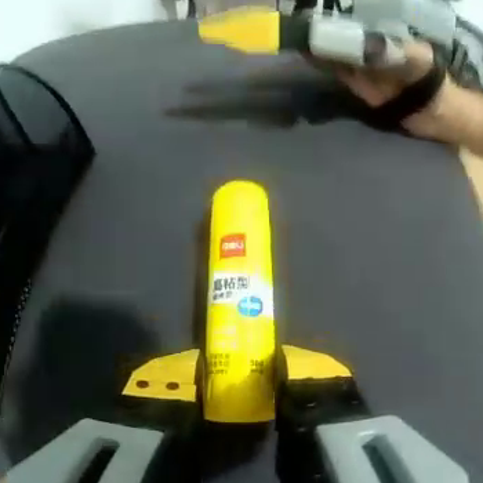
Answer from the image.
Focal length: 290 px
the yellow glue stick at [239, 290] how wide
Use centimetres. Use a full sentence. From the image, the width of the yellow glue stick at [239, 290] is estimated at 2.8cm.
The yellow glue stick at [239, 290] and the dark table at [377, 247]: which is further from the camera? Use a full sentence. Of the yellow glue stick at [239, 290] and the dark table at [377, 247], the one with the larger depth is the dark table.
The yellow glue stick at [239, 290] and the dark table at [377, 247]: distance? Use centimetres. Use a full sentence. The 3D distance between the yellow glue stick at [239, 290] and the dark table at [377, 247] comes to 9.2cm.
